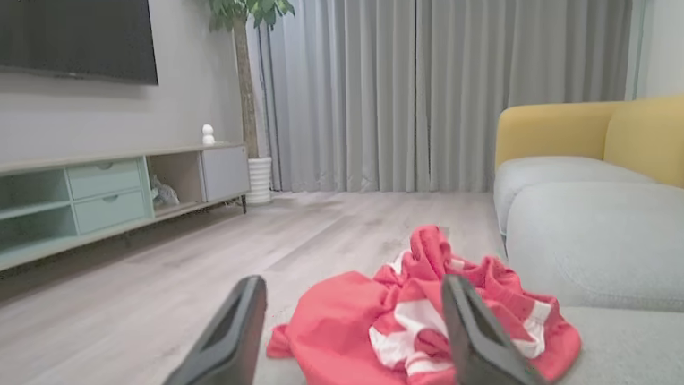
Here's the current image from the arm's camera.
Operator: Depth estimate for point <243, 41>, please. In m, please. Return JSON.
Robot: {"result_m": 3.50}
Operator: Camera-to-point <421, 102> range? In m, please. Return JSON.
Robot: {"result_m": 3.90}
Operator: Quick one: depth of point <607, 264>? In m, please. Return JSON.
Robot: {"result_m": 0.70}
